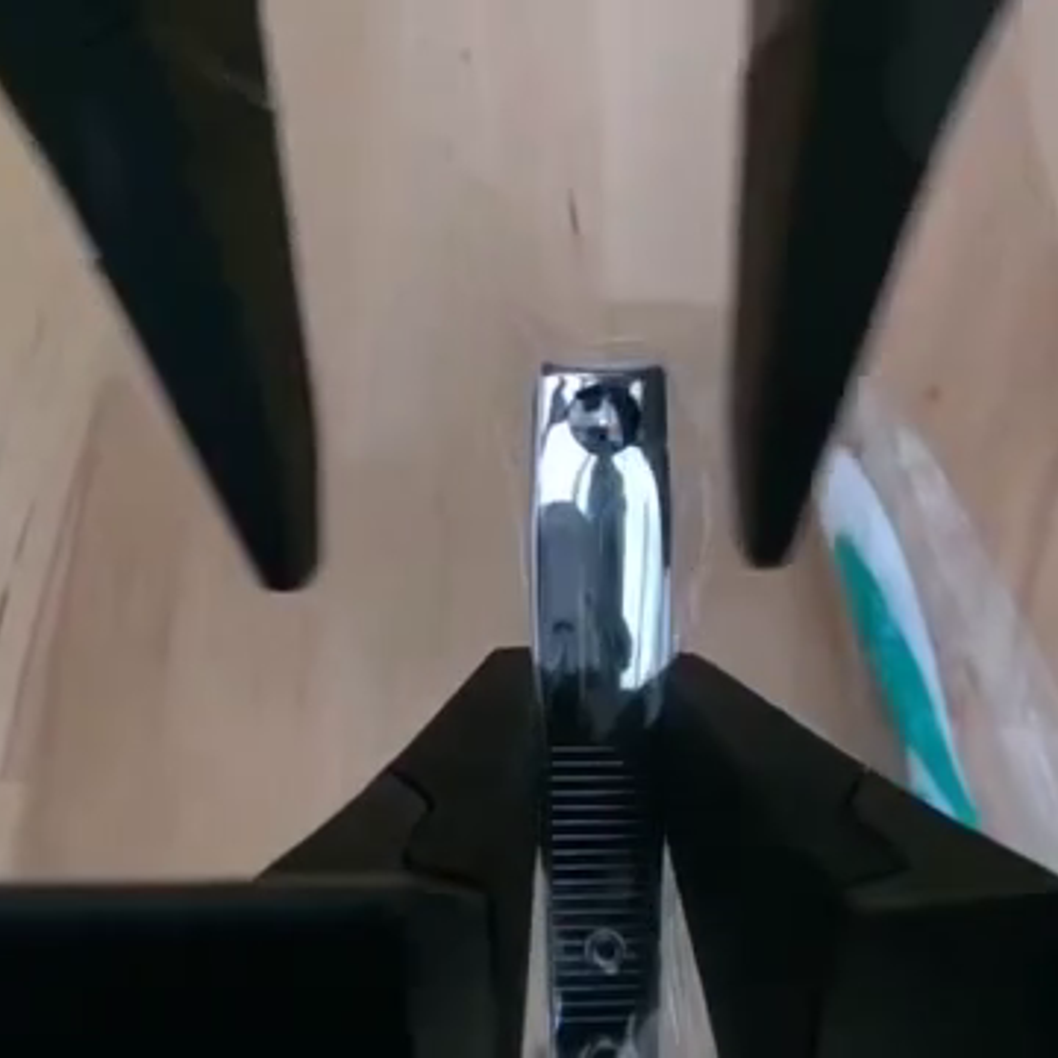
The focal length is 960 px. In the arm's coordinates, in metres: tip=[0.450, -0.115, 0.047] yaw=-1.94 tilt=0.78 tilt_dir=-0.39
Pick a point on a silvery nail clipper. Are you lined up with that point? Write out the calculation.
Silvery nail clipper: at (595, 545)
Where the gripper would land if it went straight down: (601, 704)
Offset right in the image ≈ -0.003 m
Offset up in the image ≈ 0.010 m
Image right, in the arm's axes = (cos(yaw), sin(yaw)) = (cos(-1.94), sin(-1.94)) = (-0.361, -0.933)
Image up, in the arm's axes = (-sin(yaw), cos(yaw)) = (0.933, -0.361)
Move = offset right * image right + offset up * image up = -0.003 * (-0.361, -0.933) + 0.010 * (0.933, -0.361) = (0.010, -0.001) m
Goal = tip + move = (0.450, -0.115) + (0.010, -0.001) = (0.460, -0.116) m
Distance to move = sqrt(0.010^2 + (-0.001)^2) = 0.010 m
Lined up (within 0.02 m)? 0.010 < 0.02, so yes
